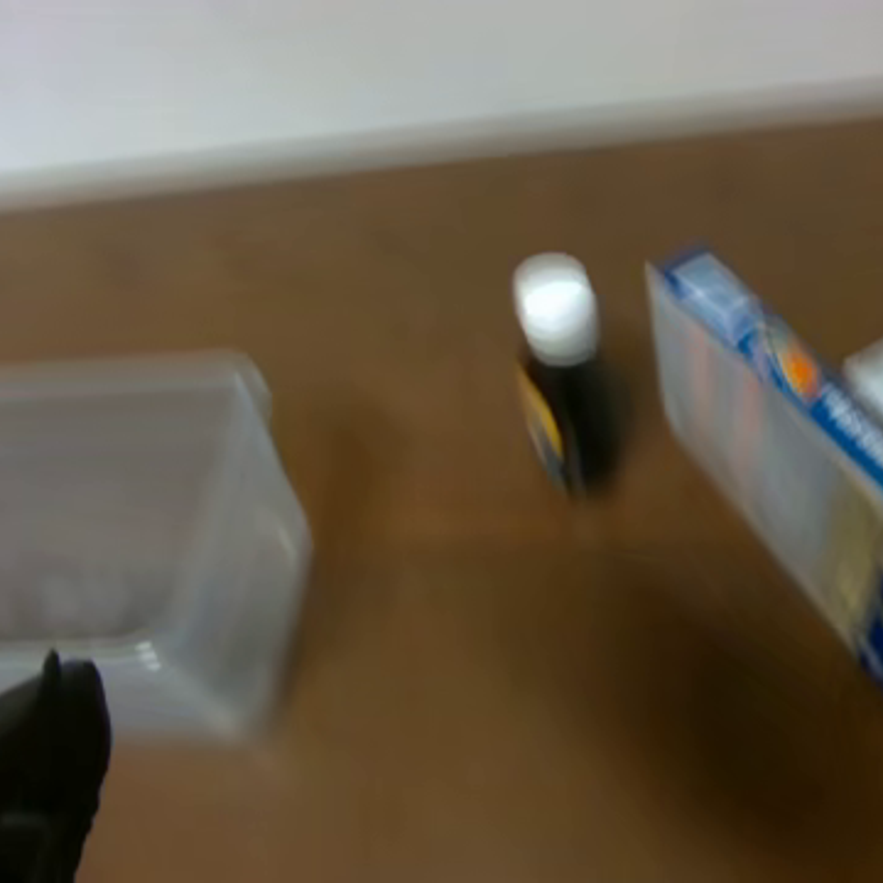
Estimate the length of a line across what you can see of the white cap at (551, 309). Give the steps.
Real size ≈ 3.0 cm
Opposite edges: (518, 318), (594, 299)
Size in pixels = √((594 - 518)² + (318 - 299)²) = 78 px
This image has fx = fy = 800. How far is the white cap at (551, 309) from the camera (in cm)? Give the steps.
Depth = focal length × real size / size in pixels = 800 × 3.0 / 78 = 30.8 cm
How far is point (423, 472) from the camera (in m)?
0.403
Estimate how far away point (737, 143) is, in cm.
54.1
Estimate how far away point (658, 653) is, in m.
0.325
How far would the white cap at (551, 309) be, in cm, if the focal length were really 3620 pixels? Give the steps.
Depth = focal length × real size / size in pixels = 3620 × 3.0 / 78 = 139.2 cm
